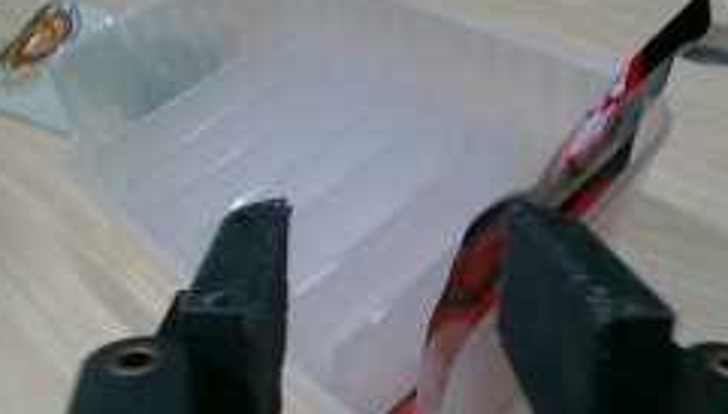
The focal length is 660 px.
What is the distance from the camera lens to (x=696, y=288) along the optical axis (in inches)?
10.92

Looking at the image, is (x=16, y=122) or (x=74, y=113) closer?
(x=74, y=113)

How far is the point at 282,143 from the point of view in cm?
28.2

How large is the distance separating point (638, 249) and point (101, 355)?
10.65 inches

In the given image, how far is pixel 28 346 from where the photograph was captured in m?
0.289

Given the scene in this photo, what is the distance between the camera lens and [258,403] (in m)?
0.072

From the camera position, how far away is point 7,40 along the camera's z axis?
0.497m

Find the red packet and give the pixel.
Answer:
(575, 161)

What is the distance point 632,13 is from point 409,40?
21.3 centimetres

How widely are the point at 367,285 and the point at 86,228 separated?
0.570 feet

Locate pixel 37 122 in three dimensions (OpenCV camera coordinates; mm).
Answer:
(-210, -54, 410)

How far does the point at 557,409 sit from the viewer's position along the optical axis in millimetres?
80

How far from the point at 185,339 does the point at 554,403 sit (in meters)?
0.044

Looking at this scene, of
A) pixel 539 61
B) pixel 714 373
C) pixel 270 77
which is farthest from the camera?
pixel 270 77

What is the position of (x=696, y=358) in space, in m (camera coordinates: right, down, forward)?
(0.034, 0.016, 0.069)

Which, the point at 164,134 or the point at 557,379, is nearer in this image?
the point at 557,379

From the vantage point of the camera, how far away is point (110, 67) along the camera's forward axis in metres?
0.309

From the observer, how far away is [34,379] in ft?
0.905
